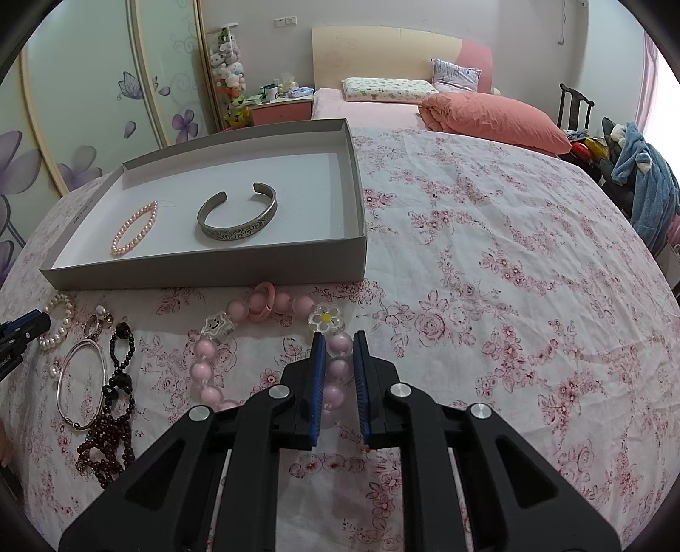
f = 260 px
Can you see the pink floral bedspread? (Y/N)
Y
